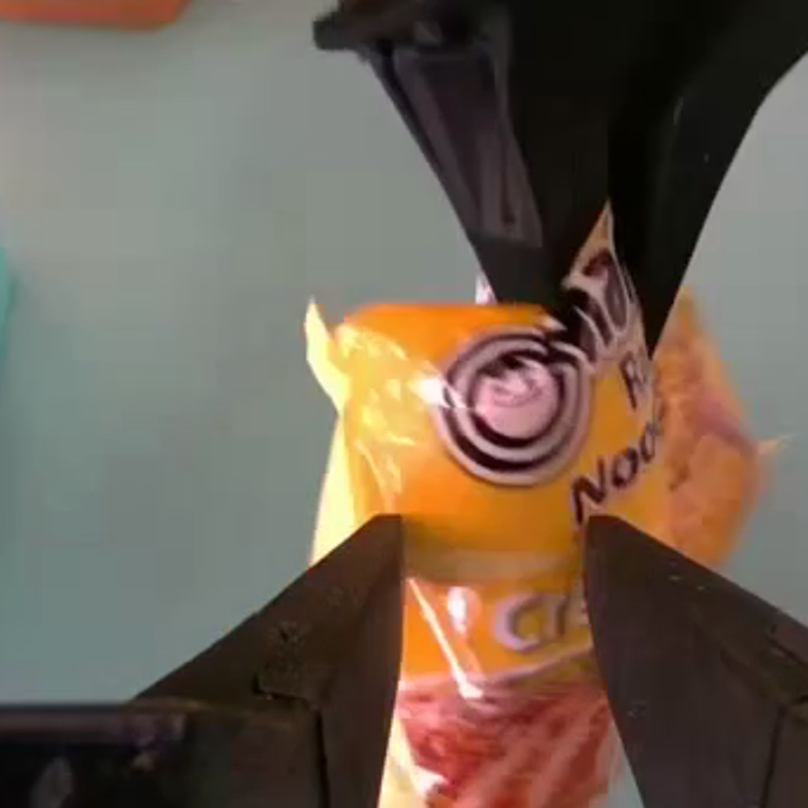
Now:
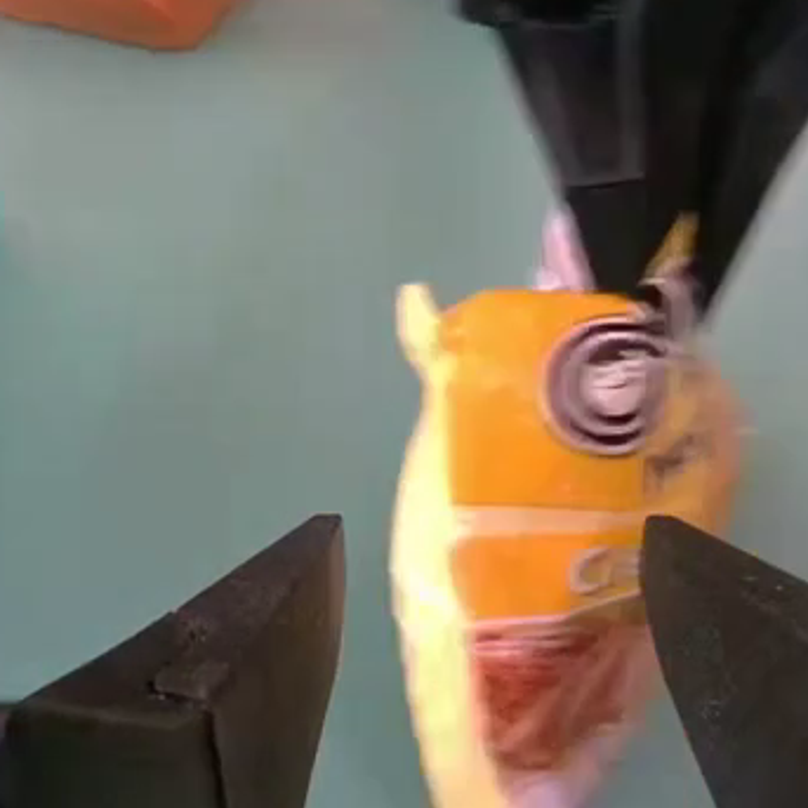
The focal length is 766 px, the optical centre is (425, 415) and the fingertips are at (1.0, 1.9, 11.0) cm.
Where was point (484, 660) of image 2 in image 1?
[414, 726]
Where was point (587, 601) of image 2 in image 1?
[528, 659]
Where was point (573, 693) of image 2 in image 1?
[534, 768]
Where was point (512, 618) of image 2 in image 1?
[440, 677]
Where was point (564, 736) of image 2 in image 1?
out of view
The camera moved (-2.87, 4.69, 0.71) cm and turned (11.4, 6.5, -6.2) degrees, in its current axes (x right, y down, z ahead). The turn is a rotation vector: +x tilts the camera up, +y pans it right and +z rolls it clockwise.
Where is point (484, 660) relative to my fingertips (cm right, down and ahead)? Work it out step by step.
Match in image 1: (414, 726)
Lens distortion: small
With the camera's turn undone = (414, 726) rotated by (-11.4, -6.5, 6.2) degrees = (273, 918)
Parallax in y = 918 - 660 = 258 px
Pixels from centre = 918 - 415 = 503 px
Depth = (focal length * move down - pixels from centre * move ahead) / parallax = (766 * 4.69 - 503 * 0.71) / 258 = (3592.54 - 357.13) / 258 = 3235.41 / 258 = 12.5 cm
Right of the camera = (x - centre x) * depth / focal length = (484 - 425) * 12.5 / 766 = 1.0 cm
Down from the camera = (y - centre y) * depth / focal length = (660 - 415) * 12.5 / 766 = 4.0 cm
Offset = (right, down, depth) - fingertips = (1.0, 4.0, 12.5) - (1.0, 1.9, 11.0) = (0.0, 2.1, 1.5) cm
If I closed now, would that point be between the fingertips? no
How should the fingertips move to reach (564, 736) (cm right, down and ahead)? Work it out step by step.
Match in image 1: out of view, so can't triangulate
Depth ≈ 12.6 cm
Right of the camera = (x - centre x) * depth / focal length = (564 - 425) * 12.6 / 766 = 2.3 cm
Down from the camera = (y - centre y) * depth / focal length = (736 - 415) * 12.6 / 766 = 5.3 cm
Offset = (right, down, depth) - fingertips = (2.3, 5.3, 12.6) - (1.0, 1.9, 11.0) = (1.3, 3.4, 1.6) cm
If I closed now, would that point be between the fingertips? no
